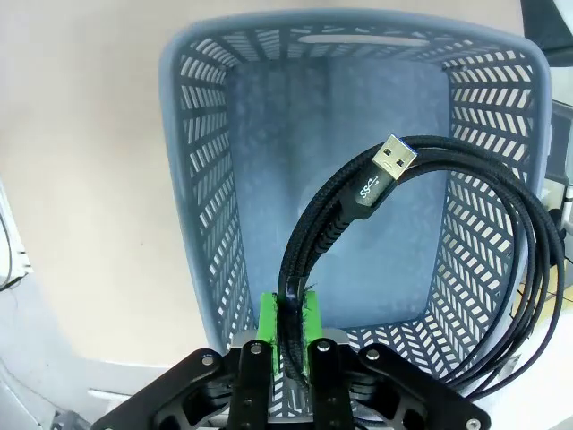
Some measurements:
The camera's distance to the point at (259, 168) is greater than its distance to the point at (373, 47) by 3.3 inches.
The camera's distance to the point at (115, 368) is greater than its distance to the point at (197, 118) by 54.7 inches.
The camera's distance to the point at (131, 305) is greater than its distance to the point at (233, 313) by 3.6 inches.
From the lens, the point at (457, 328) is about 10.8 inches away.
